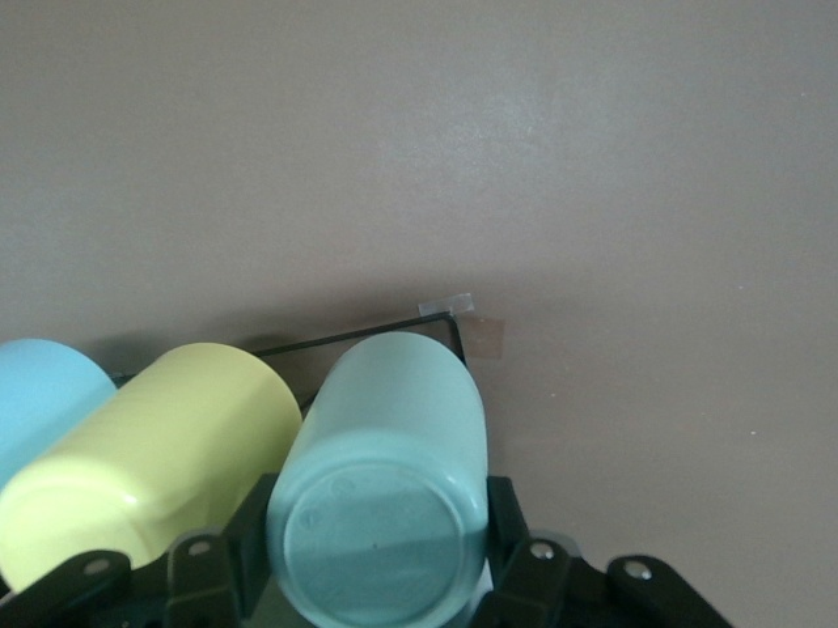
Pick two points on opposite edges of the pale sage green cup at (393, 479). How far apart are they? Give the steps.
Actual span: about 5.2 cm
Edge pixels: (278, 479), (486, 479)
Span in the image = 486 - 278 = 208 px
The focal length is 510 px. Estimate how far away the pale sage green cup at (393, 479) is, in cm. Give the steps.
Distance from the camera = focal length * actual span / span in the image = 510 * 5.2 / 208 = 12.8 cm
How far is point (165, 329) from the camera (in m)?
0.294
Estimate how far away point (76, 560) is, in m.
0.107
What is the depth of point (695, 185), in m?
0.271
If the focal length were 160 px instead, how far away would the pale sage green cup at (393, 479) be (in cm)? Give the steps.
Distance from the camera = focal length * actual span / span in the image = 160 * 5.2 / 208 = 4.0 cm
